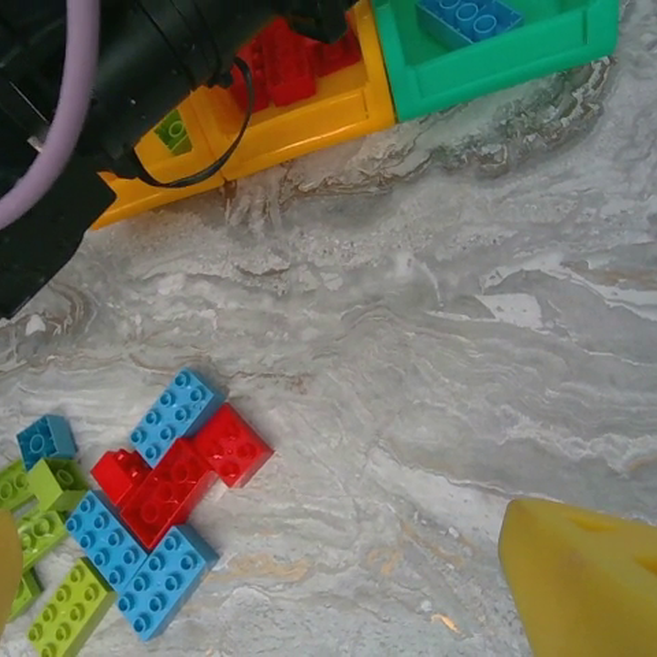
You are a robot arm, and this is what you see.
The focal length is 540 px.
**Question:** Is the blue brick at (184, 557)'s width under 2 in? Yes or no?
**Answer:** yes

